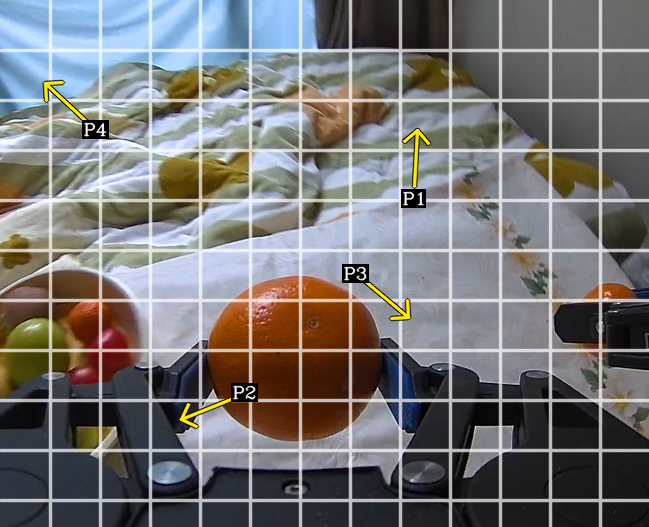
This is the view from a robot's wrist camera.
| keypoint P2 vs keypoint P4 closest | Keypoint P2 |
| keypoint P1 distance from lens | 84.8cm |
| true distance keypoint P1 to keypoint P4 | 125.8cm |
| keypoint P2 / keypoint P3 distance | 23.9cm |
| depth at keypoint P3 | 31.9cm |
